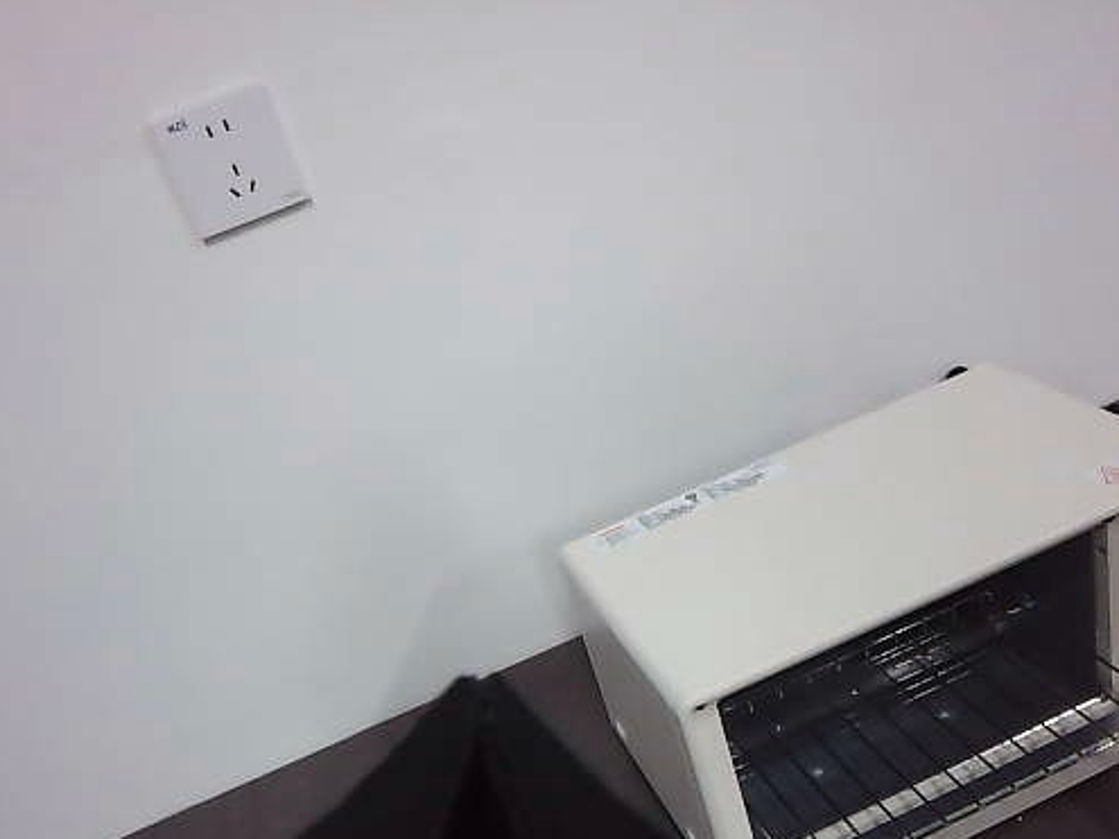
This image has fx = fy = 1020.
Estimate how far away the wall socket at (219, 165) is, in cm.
73.7
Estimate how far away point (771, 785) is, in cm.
70.8
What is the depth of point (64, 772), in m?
0.90
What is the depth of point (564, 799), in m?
0.10
